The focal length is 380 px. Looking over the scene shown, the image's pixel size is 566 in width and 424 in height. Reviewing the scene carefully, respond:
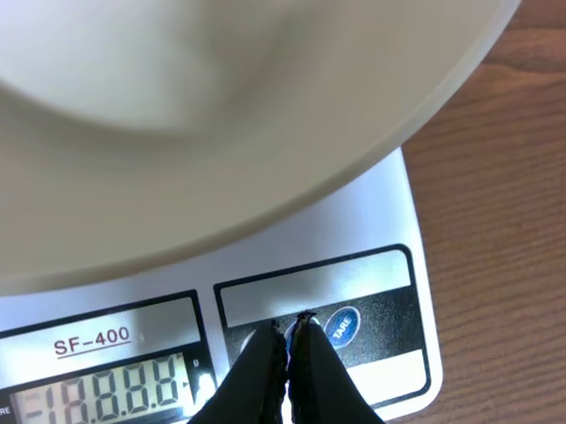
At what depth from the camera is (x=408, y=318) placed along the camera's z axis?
13.3cm

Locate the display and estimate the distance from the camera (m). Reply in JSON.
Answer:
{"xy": [113, 386], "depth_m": 0.122}

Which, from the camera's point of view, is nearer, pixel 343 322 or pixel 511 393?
pixel 343 322

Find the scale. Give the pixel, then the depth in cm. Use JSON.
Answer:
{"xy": [384, 206], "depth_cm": 13.3}

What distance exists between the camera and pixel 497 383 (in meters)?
0.15

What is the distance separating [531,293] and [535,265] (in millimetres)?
12

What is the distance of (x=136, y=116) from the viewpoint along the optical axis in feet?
0.37

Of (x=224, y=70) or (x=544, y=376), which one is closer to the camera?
(x=224, y=70)

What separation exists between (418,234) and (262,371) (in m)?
0.08

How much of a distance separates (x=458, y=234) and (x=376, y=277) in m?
0.05

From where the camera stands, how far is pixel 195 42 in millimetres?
119

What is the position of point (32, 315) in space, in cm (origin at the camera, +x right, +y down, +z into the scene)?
(-7.7, 3.2, 11.8)

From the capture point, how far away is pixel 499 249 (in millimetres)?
159

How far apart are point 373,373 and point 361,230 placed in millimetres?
51

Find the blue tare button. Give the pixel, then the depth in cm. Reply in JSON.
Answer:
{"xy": [341, 323], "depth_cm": 13.1}

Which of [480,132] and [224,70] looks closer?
[224,70]

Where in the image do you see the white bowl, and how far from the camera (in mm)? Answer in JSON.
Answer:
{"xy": [147, 106], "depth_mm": 115}

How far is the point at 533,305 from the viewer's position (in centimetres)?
15.8

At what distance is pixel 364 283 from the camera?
0.431 feet

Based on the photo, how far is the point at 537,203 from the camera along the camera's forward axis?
0.536 ft

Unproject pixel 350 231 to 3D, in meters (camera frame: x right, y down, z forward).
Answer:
(0.023, 0.007, 0.132)
